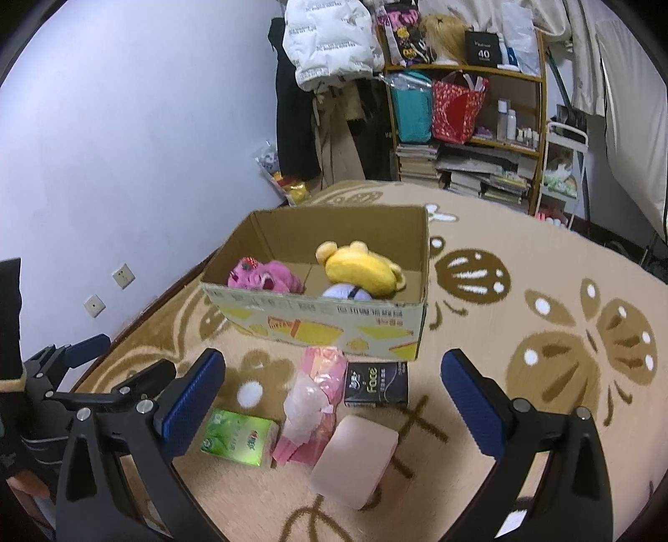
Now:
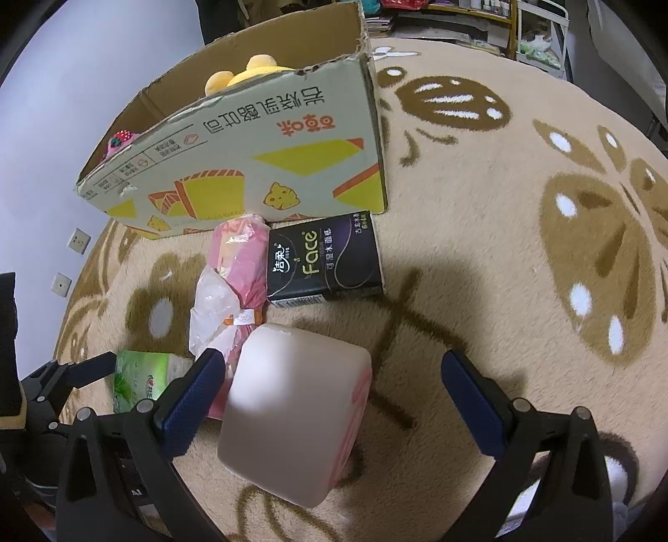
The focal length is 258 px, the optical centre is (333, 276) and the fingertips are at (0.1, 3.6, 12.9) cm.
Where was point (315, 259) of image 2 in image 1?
[374, 385]
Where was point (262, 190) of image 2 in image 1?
[349, 339]
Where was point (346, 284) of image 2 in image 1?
[389, 400]
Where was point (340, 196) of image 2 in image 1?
[393, 350]
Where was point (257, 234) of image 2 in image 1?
[341, 362]
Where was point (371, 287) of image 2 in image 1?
[401, 403]
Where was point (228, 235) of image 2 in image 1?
[321, 358]
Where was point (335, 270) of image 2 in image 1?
[385, 392]
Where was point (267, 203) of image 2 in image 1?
[348, 345]
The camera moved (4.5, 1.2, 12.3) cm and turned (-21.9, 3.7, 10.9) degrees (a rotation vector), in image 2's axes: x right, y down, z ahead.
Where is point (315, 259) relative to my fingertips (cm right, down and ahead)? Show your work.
Same point in image 1: (374, 385)
Lens distortion: too large to triangulate
Estimated depth ≈ 14.0 cm
Right of the camera = (x - centre x) * depth / focal length = (315 - 333) * 14.0 / 258 = -1.0 cm
Down from the camera = (y - centre y) * depth / focal length = (259 - 276) * 14.0 / 258 = -0.9 cm
From the fingertips = (right, down, depth) - fingertips = (-1.0, -0.9, 14.0) - (0.1, 3.6, 12.9) = (-1.1, -4.5, 1.1) cm
If I closed now, would that point be between the fingertips? no
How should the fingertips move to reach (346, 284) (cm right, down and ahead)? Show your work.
Same point in image 1: (389, 400)
Lens distortion: too large to triangulate
Estimated depth ≈ 13.2 cm
Right of the camera = (x - centre x) * depth / focal length = (346 - 333) * 13.2 / 258 = 0.7 cm
Down from the camera = (y - centre y) * depth / focal length = (284 - 276) * 13.2 / 258 = 0.4 cm
From the fingertips = (right, down, depth) - fingertips = (0.7, 0.4, 13.2) - (0.1, 3.6, 12.9) = (0.6, -3.2, 0.3) cm
If I closed now, would that point be between the fingertips? no
